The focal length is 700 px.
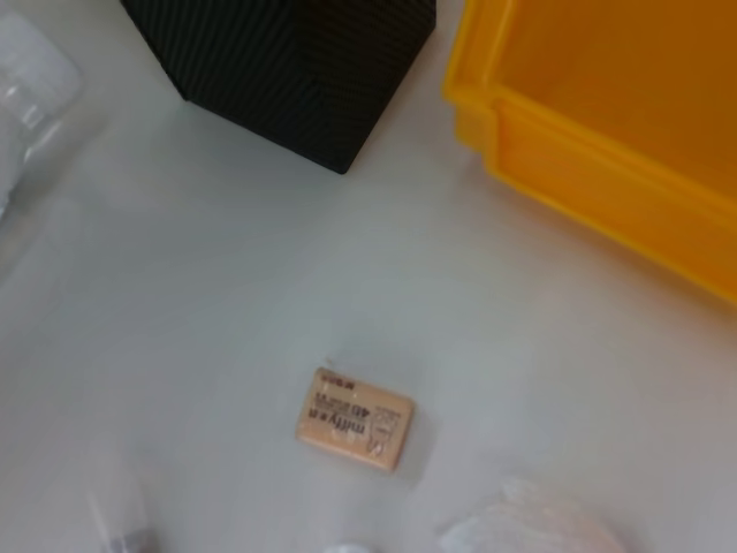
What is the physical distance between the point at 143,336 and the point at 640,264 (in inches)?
6.60

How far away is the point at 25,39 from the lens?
0.932 ft

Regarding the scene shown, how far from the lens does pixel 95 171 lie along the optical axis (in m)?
0.260

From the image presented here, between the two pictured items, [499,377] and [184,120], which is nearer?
[499,377]

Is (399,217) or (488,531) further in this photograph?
(399,217)

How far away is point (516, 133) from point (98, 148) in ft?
0.527

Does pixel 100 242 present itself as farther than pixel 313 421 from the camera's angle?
Yes

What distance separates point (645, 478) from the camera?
8.26 inches

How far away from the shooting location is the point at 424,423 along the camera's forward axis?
0.721ft

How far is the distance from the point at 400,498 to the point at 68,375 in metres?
0.117

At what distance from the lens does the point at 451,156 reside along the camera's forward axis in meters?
0.250

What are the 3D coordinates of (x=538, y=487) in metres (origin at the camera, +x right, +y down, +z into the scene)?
(0.049, 0.063, 0.211)

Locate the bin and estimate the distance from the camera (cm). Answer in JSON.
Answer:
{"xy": [599, 138], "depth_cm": 17.5}

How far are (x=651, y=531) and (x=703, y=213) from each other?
0.314ft

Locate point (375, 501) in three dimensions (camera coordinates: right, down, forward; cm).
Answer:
(0.0, 6.8, 21.4)

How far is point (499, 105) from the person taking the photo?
0.183 metres

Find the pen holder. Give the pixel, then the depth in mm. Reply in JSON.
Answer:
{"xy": [289, 59], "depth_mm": 197}

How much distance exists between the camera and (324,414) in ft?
0.699

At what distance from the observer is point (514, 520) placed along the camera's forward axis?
0.209 m

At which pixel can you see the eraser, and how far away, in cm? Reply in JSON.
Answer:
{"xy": [354, 418], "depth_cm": 21.2}
